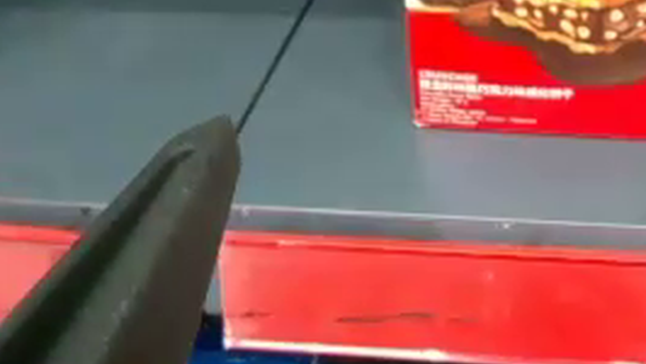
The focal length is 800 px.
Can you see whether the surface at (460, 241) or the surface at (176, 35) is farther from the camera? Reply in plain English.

Comparing the surface at (460, 241) with the surface at (176, 35), the object at greater depth is the surface at (176, 35).

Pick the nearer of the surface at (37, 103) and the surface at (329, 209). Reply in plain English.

Looking at the surface at (37, 103) and the surface at (329, 209), the camera sits closer to the surface at (329, 209).

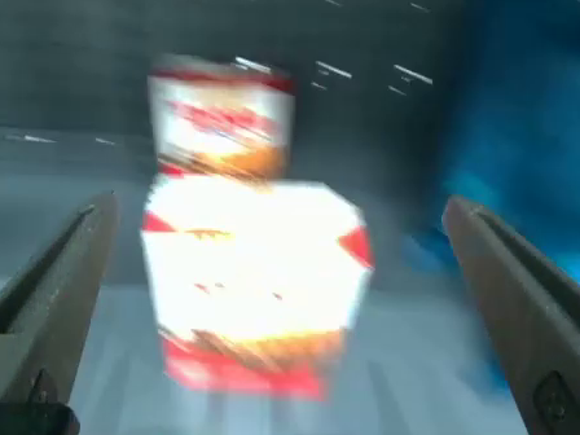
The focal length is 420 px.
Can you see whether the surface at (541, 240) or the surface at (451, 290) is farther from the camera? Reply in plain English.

Comparing the surface at (541, 240) with the surface at (451, 290), the object at greater depth is the surface at (451, 290).

